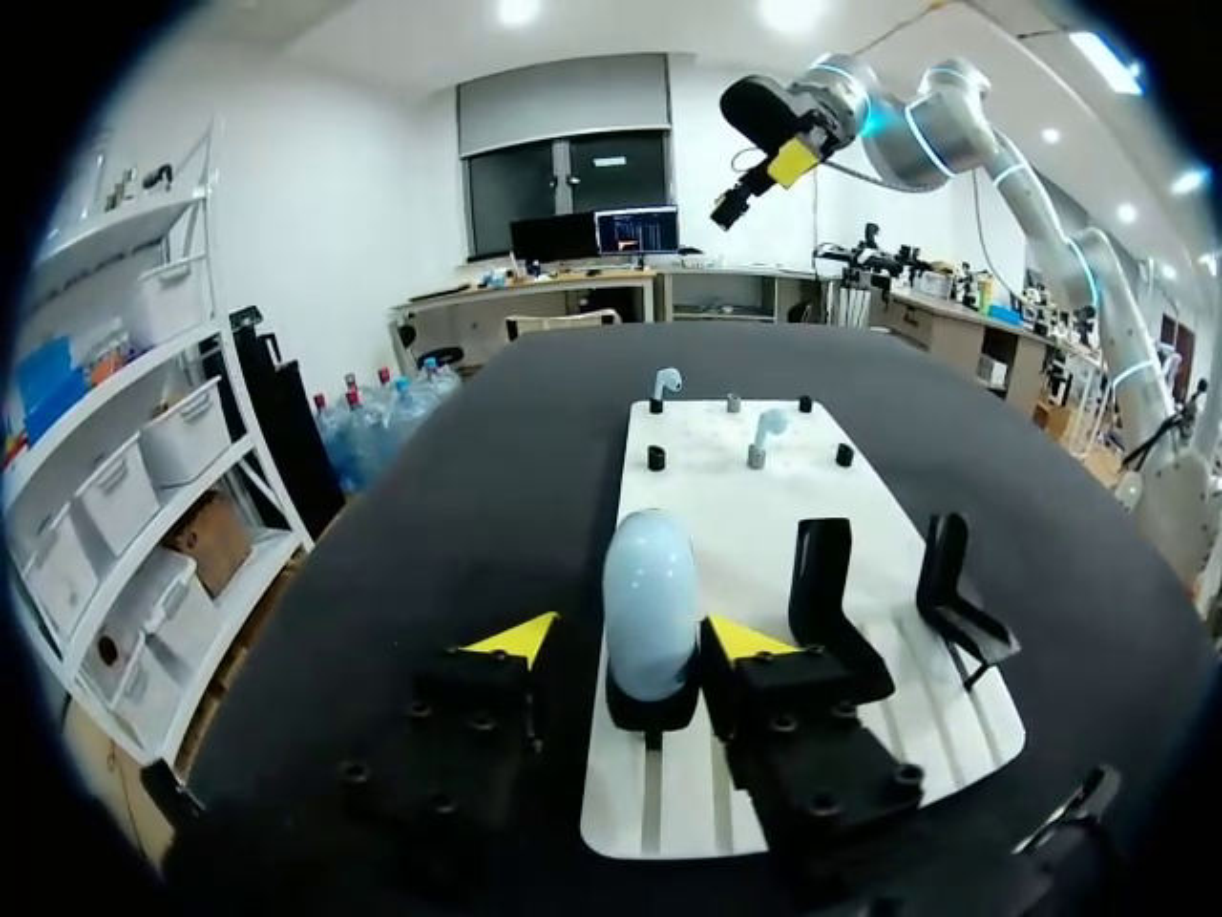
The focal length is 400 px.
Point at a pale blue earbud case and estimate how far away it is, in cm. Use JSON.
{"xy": [650, 583], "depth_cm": 9.1}
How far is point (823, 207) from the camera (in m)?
2.224
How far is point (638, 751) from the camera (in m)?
0.099
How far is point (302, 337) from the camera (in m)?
1.423
